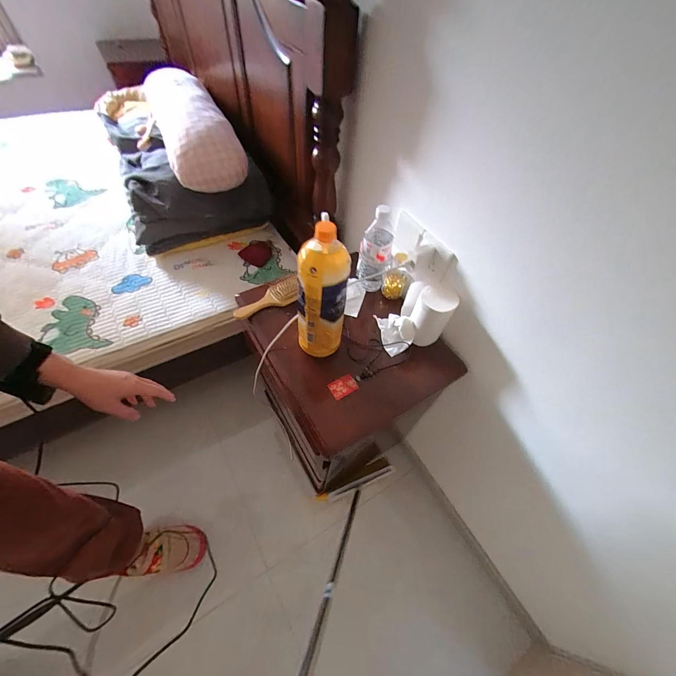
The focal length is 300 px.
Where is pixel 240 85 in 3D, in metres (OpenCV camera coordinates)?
(-0.304, -0.783, 0.931)

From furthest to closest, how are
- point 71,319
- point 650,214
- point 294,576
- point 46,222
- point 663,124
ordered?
1. point 46,222
2. point 294,576
3. point 71,319
4. point 650,214
5. point 663,124

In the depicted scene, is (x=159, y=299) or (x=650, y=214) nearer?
(x=650, y=214)

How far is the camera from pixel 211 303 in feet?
3.105

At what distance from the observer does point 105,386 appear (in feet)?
1.515

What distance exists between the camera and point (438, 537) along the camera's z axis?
1.064 meters

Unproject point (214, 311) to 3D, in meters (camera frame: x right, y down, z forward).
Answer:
(-0.382, -0.083, 0.929)

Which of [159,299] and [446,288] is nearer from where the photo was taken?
[446,288]

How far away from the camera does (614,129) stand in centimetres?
50.2

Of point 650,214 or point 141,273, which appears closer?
point 650,214

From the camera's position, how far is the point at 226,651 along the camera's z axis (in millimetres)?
838

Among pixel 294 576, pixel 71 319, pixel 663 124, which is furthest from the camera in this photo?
pixel 294 576

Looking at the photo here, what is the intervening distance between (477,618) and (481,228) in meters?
1.156

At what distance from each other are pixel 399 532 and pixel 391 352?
2.687 feet

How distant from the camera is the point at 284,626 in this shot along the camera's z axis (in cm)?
88.6

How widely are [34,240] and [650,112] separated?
5.466 feet

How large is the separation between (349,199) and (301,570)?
1196mm

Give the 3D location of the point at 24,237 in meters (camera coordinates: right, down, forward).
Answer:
(-1.109, -0.354, 1.060)

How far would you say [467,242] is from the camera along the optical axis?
0.783m

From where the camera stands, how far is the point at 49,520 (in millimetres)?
572

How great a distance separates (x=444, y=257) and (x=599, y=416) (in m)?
0.721

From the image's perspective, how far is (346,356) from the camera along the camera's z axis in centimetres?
68.5

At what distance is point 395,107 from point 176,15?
1220 mm
